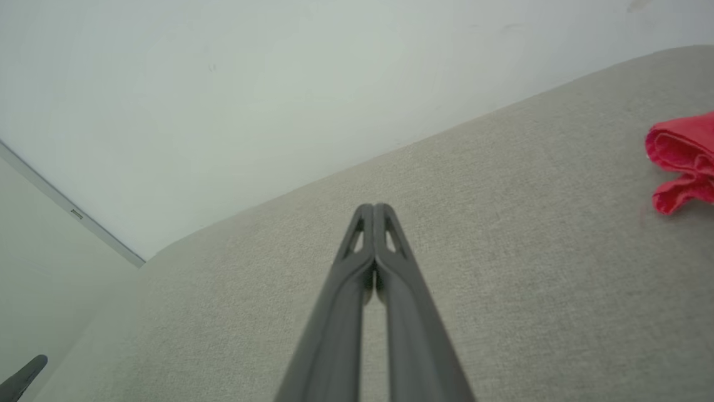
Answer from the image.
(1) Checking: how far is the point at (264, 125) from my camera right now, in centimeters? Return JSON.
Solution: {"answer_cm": 69.9}
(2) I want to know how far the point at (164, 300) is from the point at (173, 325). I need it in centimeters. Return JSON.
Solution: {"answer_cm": 9.0}
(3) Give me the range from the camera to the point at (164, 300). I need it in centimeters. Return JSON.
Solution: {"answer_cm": 47.7}
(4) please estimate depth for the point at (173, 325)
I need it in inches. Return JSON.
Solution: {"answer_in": 16.0}
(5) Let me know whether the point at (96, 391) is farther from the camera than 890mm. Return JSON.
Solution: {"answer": false}
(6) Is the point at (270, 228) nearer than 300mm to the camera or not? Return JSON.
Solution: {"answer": false}
